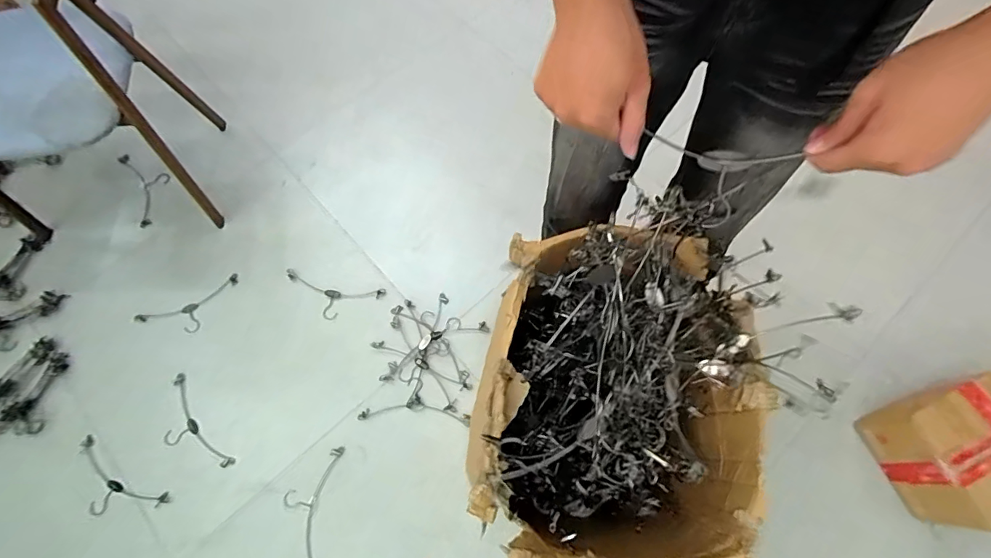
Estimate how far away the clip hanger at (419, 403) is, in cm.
120.3
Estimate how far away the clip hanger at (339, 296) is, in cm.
130.0
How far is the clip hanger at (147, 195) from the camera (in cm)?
143.4
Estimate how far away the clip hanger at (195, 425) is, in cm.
118.6
